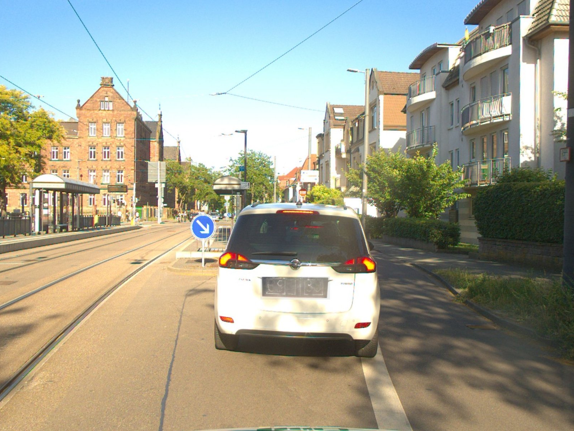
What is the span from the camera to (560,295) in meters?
7.98

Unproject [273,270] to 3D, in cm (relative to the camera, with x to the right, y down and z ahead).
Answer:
(-14, 52, 583)

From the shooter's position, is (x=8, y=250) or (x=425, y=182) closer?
(x=8, y=250)

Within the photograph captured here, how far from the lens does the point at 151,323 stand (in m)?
8.00

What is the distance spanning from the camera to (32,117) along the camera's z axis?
55.3 meters

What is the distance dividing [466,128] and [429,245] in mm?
7795

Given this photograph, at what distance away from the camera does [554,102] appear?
78.8 feet

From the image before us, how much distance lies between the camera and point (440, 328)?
27.1ft

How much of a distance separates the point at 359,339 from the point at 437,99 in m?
31.2

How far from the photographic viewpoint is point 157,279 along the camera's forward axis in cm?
1322

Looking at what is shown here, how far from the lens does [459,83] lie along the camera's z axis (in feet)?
109

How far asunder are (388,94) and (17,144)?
3463 centimetres

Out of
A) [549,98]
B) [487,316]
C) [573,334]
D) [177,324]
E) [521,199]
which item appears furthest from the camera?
[549,98]

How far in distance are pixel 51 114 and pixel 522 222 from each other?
4982 centimetres

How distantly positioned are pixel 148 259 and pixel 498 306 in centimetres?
1200

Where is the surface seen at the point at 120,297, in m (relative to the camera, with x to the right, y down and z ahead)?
(-3.03, 1.41, 10.44)

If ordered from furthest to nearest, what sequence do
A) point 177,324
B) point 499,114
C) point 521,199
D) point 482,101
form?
1. point 482,101
2. point 499,114
3. point 521,199
4. point 177,324

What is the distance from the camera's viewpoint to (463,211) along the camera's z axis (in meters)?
31.4

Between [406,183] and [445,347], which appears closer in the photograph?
[445,347]

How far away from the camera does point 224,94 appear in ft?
69.4

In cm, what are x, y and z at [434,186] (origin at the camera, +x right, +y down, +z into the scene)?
(714, -132, 2834)

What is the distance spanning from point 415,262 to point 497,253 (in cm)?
250

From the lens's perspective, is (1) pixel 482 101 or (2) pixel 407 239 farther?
(1) pixel 482 101
